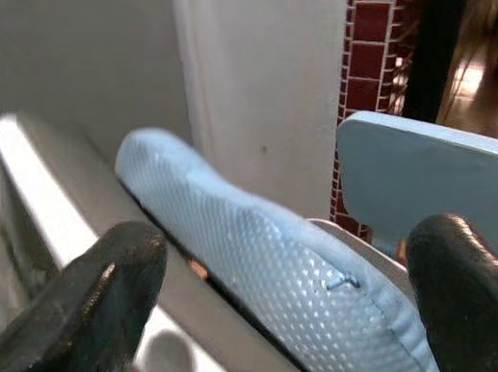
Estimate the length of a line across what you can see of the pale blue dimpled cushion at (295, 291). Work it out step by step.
Physical size ≈ 7.2 cm
Edges: (260, 329), (342, 242)
Size in pixels = √((342 - 260)² + (329 - 242)²) = 120 px
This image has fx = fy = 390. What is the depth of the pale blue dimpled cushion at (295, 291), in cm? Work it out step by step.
Depth = focal length · physical size / size in pixels = 390 · 7.2 / 120 = 23.4 cm
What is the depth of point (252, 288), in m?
0.24
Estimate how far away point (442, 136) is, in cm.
43.3
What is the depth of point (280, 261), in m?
0.23
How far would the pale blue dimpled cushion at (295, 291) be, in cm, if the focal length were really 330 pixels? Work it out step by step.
Depth = focal length · physical size / size in pixels = 330 · 7.2 / 120 = 19.8 cm
